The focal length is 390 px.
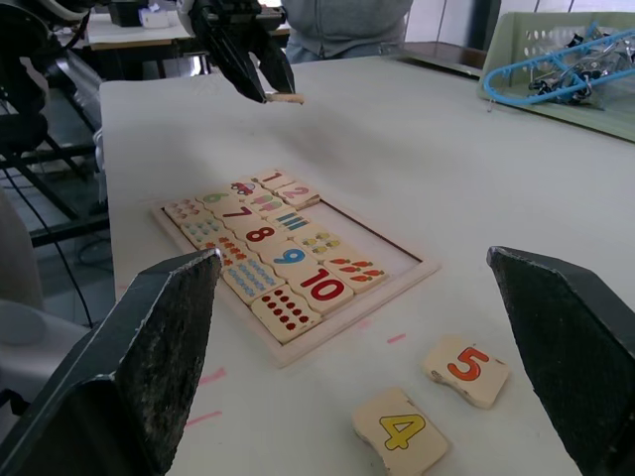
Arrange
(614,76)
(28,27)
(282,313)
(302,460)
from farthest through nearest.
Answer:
(614,76) > (28,27) > (282,313) > (302,460)

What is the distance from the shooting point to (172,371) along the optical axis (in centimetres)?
7.1

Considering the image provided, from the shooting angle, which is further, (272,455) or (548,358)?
(272,455)

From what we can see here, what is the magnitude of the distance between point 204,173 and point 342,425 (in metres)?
0.29

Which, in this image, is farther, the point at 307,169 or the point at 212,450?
the point at 307,169

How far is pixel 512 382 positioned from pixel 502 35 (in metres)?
0.54

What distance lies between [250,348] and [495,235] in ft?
0.64

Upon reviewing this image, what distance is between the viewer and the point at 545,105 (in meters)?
0.49

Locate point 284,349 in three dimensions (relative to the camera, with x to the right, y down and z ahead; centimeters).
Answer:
(-1.6, 5.7, 20.1)

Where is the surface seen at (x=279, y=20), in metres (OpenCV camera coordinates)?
(-0.032, -0.195, 0.338)

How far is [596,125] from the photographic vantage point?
44.3 centimetres

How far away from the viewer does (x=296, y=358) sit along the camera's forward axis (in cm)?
19.8

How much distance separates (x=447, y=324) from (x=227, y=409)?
12.4 cm

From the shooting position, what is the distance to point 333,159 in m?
0.40

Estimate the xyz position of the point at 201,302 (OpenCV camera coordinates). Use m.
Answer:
(-0.026, 0.014, 0.087)

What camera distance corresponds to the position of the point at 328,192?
13.45 inches

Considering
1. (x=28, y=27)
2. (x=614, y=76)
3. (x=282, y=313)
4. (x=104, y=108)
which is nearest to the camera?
(x=282, y=313)

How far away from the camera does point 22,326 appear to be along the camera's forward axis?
1.274ft

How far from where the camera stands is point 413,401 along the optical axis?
0.580ft

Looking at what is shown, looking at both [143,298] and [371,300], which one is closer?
[143,298]

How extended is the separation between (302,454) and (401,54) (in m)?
0.86

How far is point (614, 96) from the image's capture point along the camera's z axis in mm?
503

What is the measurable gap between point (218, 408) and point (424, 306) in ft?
0.41
